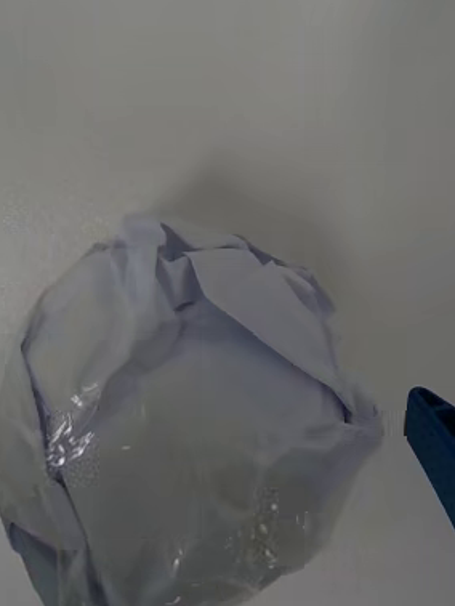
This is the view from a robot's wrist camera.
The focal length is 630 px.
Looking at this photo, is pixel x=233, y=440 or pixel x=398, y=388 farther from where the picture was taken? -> pixel x=398, y=388
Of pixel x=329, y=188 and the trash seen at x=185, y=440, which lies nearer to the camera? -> trash seen at x=185, y=440
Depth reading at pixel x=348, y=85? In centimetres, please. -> 15.9
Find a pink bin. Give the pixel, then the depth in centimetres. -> no pink bin in this image
